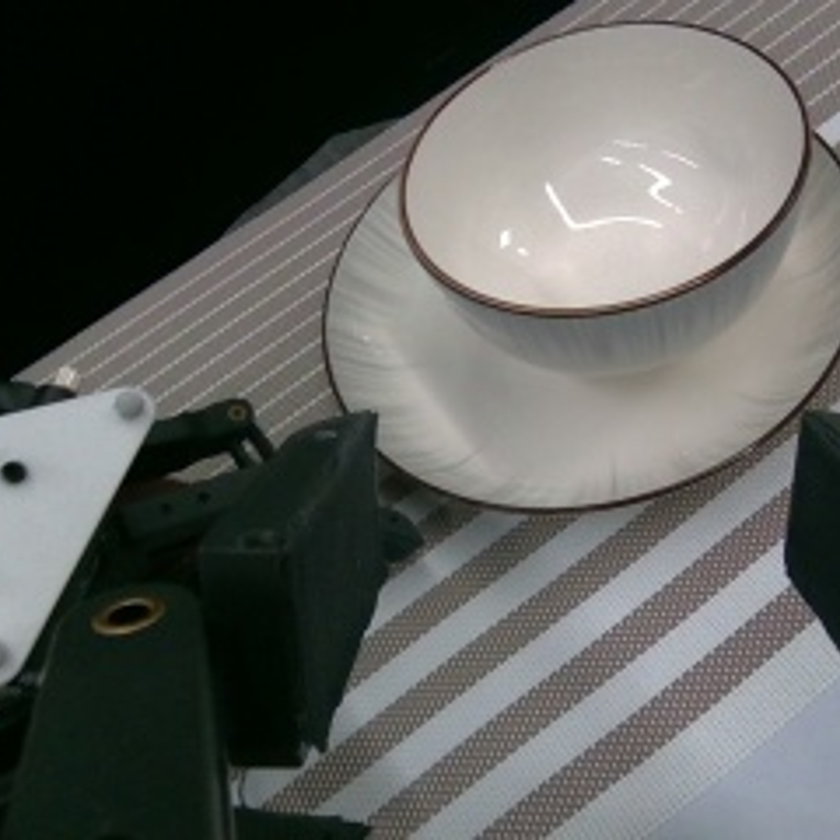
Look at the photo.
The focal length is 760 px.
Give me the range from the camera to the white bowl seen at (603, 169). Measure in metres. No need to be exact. 0.25 metres, roughly.
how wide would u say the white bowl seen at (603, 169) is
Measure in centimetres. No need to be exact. Somewhere near 11 centimetres.
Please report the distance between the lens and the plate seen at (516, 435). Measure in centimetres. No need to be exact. The plate seen at (516, 435) sits about 25 centimetres away.
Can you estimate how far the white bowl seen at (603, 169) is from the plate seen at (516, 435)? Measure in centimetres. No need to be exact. Around 9 centimetres, point to point.
